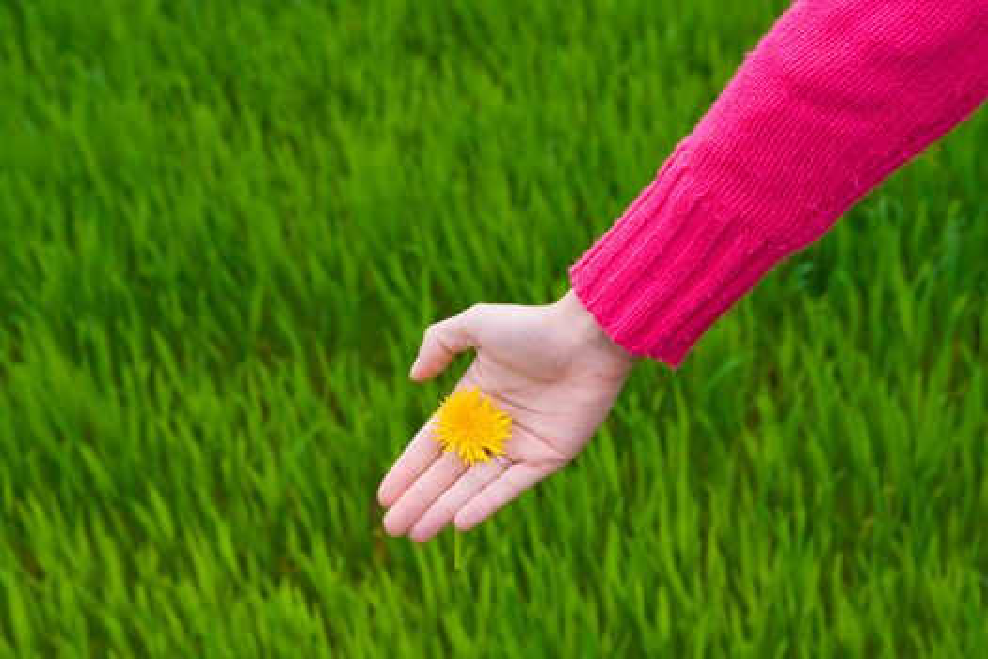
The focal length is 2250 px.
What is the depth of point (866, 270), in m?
1.612
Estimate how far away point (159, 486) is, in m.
1.475
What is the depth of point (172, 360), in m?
1.561
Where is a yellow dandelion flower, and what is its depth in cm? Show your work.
Position in the image: (471, 426)
Opposite edges: (439, 407), (503, 445)
Span in pixels = sqrt((503 - 439)**2 + (445 - 407)**2) = 74 px
Physical span ~ 4.2 cm
Depth = focal length * physical span / span in pixels = 2250 * 4.2 / 74 = 127.7 cm
